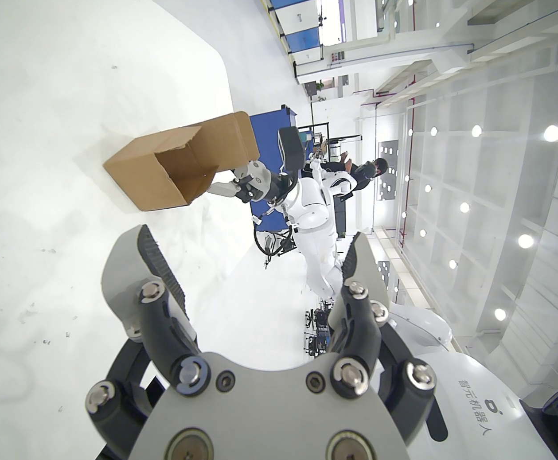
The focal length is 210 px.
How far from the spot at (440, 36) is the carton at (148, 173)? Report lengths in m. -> approx. 7.26 m
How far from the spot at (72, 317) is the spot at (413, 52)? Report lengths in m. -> approx. 7.35 m
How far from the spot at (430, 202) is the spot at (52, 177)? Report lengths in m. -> approx. 8.16 m
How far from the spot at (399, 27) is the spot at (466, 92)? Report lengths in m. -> approx. 2.45 m
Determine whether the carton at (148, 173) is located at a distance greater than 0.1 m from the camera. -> yep
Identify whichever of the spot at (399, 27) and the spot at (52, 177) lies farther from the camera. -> the spot at (399, 27)
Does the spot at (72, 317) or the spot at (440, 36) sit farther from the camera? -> the spot at (440, 36)
